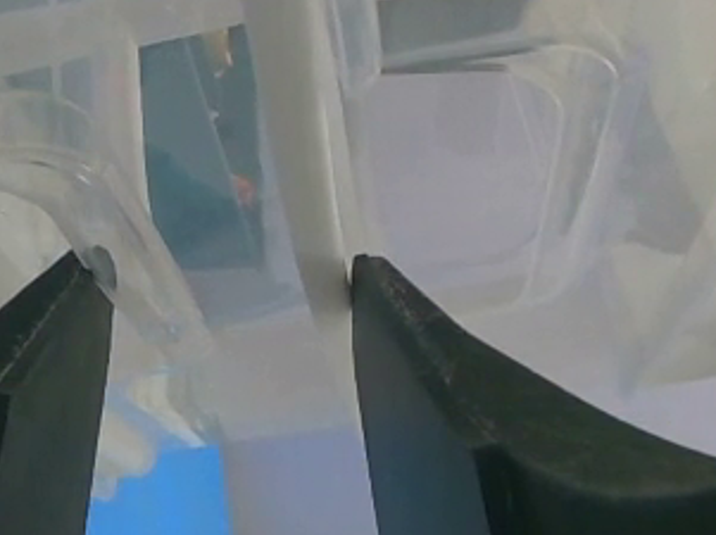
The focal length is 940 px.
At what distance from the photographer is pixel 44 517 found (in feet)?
0.329

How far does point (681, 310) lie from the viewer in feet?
0.621

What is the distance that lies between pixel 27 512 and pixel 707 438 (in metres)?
0.673

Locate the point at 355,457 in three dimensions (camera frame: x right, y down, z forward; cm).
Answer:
(-0.4, 13.9, 71.6)

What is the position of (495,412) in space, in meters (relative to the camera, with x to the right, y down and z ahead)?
(0.012, 0.013, 0.089)

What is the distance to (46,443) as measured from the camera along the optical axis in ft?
0.329

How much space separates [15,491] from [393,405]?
0.046 metres

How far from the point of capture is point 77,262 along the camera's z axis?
0.132 meters

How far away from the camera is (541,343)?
0.217 m

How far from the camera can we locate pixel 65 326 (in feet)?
0.361

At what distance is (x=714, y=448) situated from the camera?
0.698m

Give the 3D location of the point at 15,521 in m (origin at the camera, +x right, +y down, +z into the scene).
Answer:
(-0.032, 0.024, 0.088)

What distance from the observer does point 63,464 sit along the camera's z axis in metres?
0.110

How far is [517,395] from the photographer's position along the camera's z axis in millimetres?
93
